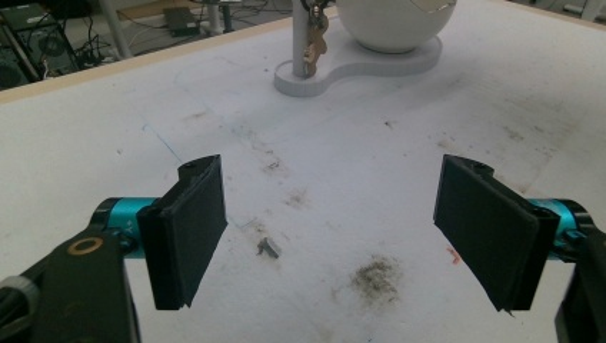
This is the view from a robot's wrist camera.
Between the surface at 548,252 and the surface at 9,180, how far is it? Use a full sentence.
A straight line from the surface at 9,180 to the surface at 548,252 would be 0.309m long.

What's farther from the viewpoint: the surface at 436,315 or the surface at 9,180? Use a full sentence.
Given the surface at 436,315 and the surface at 9,180, the farther one from the lens is the surface at 9,180.

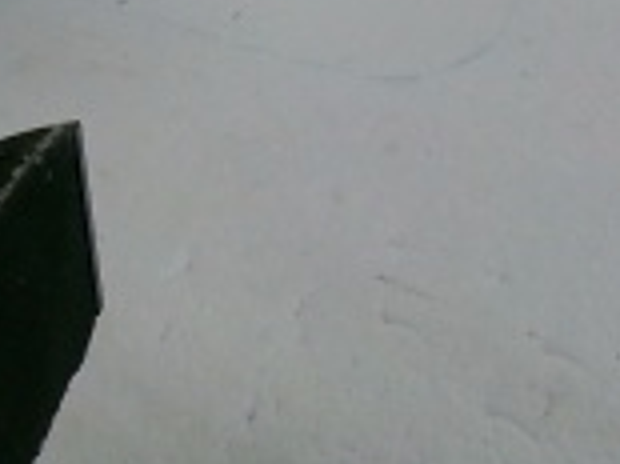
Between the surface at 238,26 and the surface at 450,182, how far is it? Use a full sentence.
A straight line from the surface at 450,182 to the surface at 238,26 would be 0.089m long.

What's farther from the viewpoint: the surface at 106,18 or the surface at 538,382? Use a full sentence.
Given the surface at 106,18 and the surface at 538,382, the farther one from the lens is the surface at 106,18.

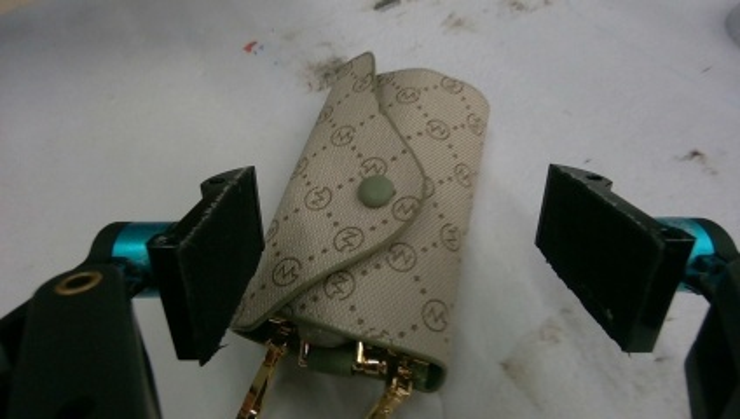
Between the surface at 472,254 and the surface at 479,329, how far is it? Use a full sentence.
A straight line from the surface at 479,329 to the surface at 472,254 would be 0.026m long.

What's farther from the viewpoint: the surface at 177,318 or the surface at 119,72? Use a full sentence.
Given the surface at 177,318 and the surface at 119,72, the farther one from the lens is the surface at 119,72.

